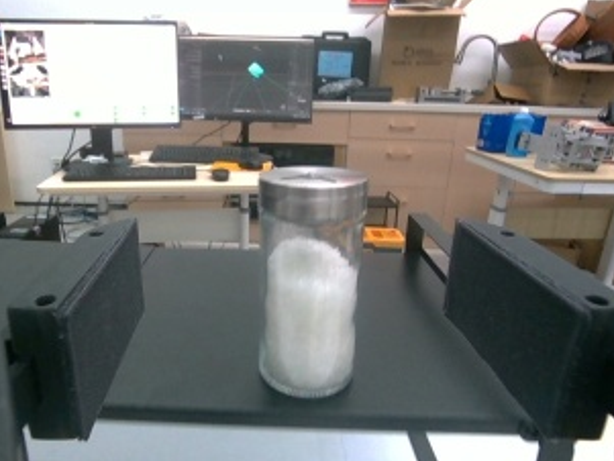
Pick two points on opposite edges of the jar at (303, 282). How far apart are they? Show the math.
True size ≈ 4.4 cm
Edge pixels: (264, 282), (355, 282)
Size in the image = 355 - 264 = 91 px
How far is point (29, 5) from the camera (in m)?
3.009
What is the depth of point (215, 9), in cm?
286.6
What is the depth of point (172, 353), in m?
0.245
